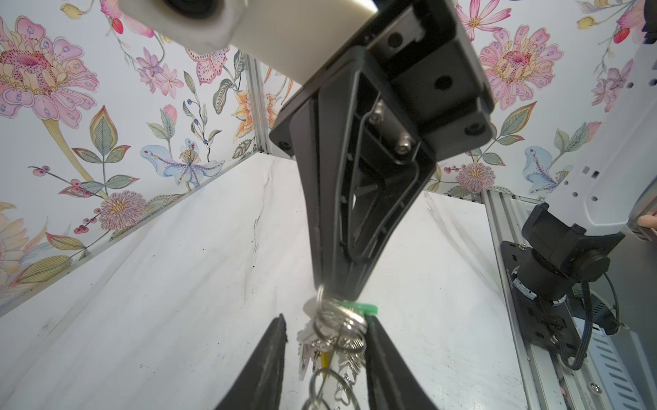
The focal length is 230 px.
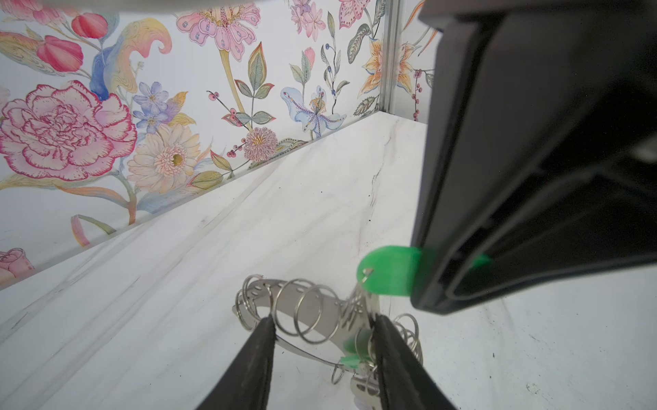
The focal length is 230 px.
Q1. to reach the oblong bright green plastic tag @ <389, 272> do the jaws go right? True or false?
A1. True

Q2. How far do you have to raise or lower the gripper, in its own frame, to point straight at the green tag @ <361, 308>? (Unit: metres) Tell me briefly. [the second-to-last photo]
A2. Shift 0.011 m up to line up.

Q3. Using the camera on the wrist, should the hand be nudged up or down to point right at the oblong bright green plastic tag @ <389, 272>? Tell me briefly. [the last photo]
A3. Shift up, then it points at the oblong bright green plastic tag @ <389, 272>.

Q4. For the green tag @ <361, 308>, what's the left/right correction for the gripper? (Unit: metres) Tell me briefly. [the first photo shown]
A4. Looks like 0.015 m right.

